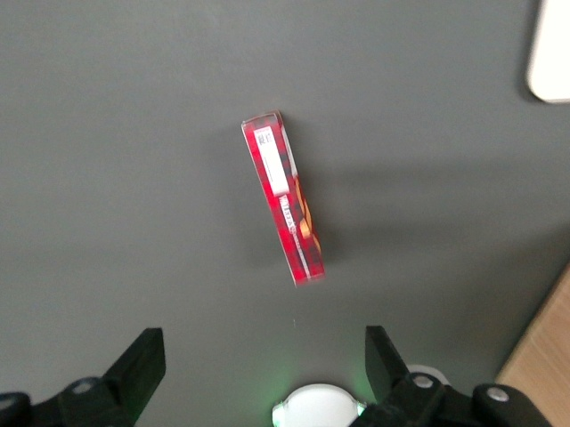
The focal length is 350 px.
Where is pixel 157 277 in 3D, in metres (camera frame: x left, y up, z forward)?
(0.217, -0.098, 0.574)

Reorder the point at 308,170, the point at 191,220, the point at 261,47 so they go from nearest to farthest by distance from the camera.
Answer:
the point at 261,47, the point at 308,170, the point at 191,220

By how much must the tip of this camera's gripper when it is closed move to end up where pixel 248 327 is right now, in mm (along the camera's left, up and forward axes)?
(57, -140, 442)

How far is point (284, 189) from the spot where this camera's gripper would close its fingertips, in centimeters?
27.4

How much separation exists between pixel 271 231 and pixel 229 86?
21.6 centimetres

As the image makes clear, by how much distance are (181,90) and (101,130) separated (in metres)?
0.133

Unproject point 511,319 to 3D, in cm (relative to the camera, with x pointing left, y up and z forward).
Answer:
(-37.5, -17.0, 57.4)

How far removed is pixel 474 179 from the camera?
0.488m

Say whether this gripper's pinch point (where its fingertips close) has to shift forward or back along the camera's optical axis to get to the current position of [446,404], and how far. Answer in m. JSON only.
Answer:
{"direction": "back", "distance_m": 0.066}

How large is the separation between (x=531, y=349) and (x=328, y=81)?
0.538 meters

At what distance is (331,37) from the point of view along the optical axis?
429 millimetres

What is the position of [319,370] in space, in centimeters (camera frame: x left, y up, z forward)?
(-5.9, -28.2, 63.6)

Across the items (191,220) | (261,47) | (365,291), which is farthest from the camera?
(365,291)

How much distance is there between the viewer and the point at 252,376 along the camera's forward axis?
0.650 meters

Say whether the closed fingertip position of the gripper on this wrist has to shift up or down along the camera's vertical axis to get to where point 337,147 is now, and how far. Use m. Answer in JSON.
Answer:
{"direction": "up", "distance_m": 0.151}

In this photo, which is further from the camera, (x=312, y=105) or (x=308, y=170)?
(x=308, y=170)

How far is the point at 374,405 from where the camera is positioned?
8.4cm

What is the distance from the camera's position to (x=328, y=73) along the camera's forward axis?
445mm

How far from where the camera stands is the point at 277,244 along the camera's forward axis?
54.1 cm

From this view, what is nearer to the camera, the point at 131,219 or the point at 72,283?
the point at 131,219

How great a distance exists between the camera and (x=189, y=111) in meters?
0.471

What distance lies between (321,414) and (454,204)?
42.5cm

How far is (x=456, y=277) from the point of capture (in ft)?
1.802

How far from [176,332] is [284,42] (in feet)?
1.653

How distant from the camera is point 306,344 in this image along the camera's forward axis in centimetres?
61.5

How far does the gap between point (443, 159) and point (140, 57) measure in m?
0.431
